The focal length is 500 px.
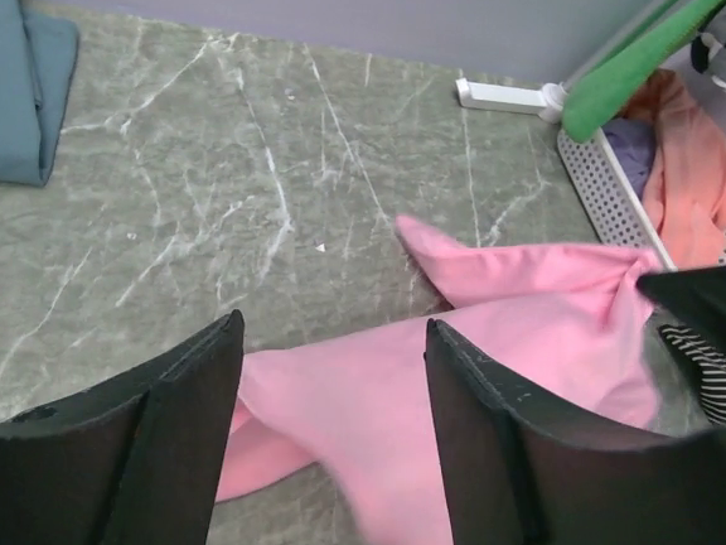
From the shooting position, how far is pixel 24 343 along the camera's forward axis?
364mm

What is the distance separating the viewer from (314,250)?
1.634 ft

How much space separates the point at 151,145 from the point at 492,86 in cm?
46.8

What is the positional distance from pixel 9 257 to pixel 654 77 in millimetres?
836

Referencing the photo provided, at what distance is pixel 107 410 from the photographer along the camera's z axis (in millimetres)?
76

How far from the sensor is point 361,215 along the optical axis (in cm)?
54.0

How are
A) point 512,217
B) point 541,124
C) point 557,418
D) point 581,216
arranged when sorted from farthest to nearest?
point 541,124, point 581,216, point 512,217, point 557,418

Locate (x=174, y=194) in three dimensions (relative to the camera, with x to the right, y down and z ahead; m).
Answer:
(-0.179, -0.074, 0.463)

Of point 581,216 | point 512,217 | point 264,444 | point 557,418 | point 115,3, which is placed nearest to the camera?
point 557,418

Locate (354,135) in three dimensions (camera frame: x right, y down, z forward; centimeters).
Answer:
(-1.0, -16.2, 58.4)

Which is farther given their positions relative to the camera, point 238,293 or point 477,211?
point 477,211

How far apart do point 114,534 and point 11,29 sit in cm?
51.3

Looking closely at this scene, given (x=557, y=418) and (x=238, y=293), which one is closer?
(x=557, y=418)

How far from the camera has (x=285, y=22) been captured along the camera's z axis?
591 millimetres

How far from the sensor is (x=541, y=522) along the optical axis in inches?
2.40

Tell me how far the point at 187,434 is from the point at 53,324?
1.136 ft

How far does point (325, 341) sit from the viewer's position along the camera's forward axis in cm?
46.2

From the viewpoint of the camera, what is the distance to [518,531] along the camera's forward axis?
6.6 cm

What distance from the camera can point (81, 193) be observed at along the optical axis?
428 millimetres

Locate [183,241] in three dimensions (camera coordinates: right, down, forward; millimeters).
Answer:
(-164, -28, 448)

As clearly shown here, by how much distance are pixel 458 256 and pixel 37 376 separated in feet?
1.234

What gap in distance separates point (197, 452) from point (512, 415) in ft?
0.221
